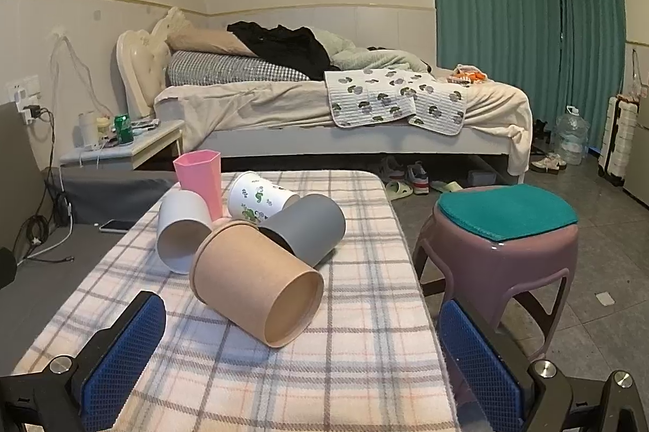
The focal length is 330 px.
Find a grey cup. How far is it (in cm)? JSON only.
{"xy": [308, 228], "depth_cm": 33.1}
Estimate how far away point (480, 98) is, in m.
1.383
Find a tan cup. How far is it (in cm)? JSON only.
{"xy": [255, 283], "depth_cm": 23.8}
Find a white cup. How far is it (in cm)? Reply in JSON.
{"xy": [184, 225], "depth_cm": 35.0}
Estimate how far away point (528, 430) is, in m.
0.042
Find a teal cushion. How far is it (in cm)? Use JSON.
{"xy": [502, 213], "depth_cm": 52.5}
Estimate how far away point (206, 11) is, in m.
2.564
